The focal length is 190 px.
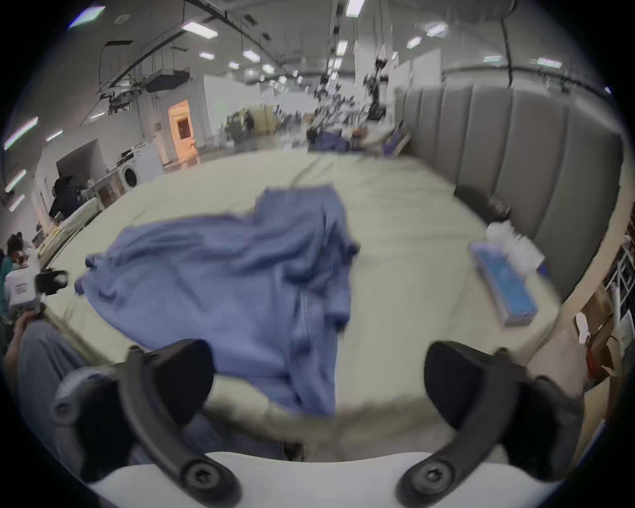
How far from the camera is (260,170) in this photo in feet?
1.983

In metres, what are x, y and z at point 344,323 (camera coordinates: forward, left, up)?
(0.186, -0.028, -0.071)

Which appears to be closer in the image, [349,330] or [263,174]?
[349,330]

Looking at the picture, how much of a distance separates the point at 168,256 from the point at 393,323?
35.7 cm

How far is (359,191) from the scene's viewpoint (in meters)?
0.430

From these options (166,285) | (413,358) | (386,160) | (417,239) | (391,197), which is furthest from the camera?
(386,160)

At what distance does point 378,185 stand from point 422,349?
0.424 m

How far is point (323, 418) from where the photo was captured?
11.8 cm

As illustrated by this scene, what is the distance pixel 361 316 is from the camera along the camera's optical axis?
193 millimetres

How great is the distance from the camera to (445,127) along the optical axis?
1.470ft

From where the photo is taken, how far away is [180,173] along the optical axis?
2.597 ft

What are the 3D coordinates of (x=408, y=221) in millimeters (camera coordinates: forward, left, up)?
(333, -175, 65)

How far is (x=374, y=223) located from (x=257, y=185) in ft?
1.095

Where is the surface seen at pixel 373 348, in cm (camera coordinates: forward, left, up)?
(16.5, -5.5, -9.2)

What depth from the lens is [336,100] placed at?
3118mm

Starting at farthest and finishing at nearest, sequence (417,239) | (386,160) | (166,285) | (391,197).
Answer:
(386,160) → (391,197) → (417,239) → (166,285)

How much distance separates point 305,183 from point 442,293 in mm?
410

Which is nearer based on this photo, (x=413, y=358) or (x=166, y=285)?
(x=413, y=358)

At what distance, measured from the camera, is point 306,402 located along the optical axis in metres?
0.123

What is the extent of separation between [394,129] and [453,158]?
0.407 m

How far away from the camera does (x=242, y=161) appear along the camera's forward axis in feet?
2.538

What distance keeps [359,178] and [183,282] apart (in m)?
0.495

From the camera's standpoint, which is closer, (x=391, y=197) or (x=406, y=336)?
(x=406, y=336)
